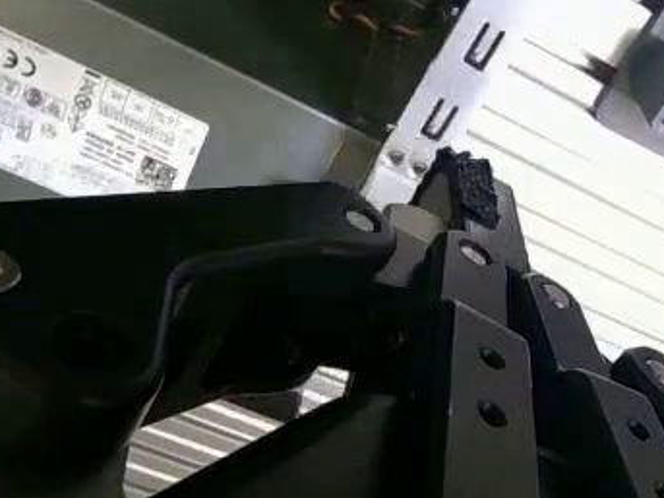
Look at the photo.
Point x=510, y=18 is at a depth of 17.6cm.
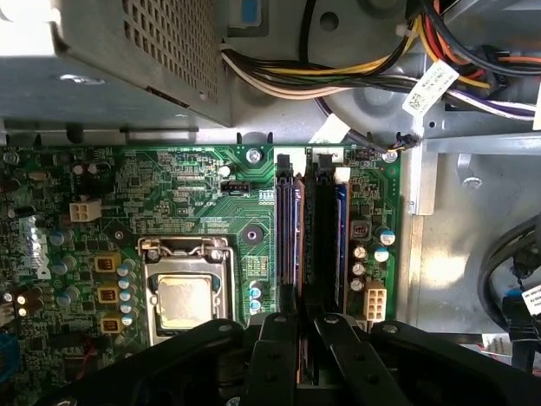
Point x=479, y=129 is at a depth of 18.4cm.
